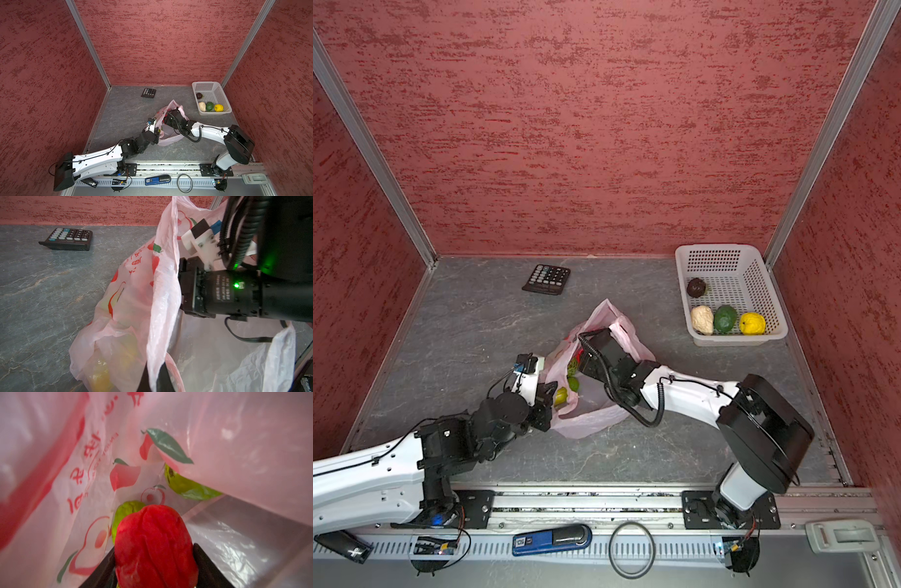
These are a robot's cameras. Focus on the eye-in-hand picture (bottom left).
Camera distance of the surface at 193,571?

In camera coordinates, the surface at 193,571 has a depth of 6.7 centimeters.

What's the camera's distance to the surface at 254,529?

The range from the camera to the surface at 254,529 is 12.3 centimeters.

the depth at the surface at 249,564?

In camera coordinates, the surface at 249,564 has a depth of 12.2 centimeters.

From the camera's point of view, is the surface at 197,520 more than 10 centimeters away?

yep

